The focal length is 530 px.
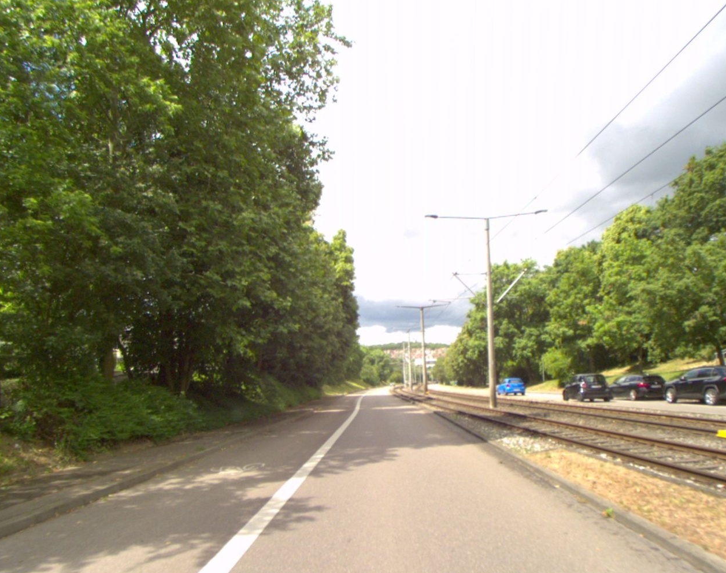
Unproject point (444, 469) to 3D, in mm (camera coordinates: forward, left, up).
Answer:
(9272, -1516, -3378)

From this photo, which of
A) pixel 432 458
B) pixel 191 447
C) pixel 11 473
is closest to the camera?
pixel 11 473

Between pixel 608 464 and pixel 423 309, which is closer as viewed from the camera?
pixel 608 464

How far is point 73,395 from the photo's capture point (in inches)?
430

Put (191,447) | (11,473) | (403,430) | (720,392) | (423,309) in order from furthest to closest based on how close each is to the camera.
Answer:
(423,309)
(720,392)
(403,430)
(191,447)
(11,473)

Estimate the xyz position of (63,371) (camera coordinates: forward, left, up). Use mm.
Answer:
(11182, 6321, -1827)

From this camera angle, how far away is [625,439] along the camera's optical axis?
1178cm

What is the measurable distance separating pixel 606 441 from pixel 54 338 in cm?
1241

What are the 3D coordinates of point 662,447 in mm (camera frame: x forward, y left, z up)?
(10369, -6246, -3338)

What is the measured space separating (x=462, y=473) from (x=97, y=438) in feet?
26.4

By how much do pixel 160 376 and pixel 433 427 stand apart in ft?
40.9

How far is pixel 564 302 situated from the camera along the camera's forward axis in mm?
44623

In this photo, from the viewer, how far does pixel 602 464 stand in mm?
8568

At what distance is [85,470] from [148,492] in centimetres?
267

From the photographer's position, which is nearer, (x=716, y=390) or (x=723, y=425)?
(x=723, y=425)

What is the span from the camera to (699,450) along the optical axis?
10252 millimetres

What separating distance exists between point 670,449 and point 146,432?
39.6ft

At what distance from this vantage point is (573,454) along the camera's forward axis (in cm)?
1020

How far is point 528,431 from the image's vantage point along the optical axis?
1417cm

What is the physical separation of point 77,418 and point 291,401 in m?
22.7

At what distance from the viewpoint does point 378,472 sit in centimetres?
931

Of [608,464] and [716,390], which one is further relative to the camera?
[716,390]

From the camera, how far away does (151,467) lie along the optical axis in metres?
10.2
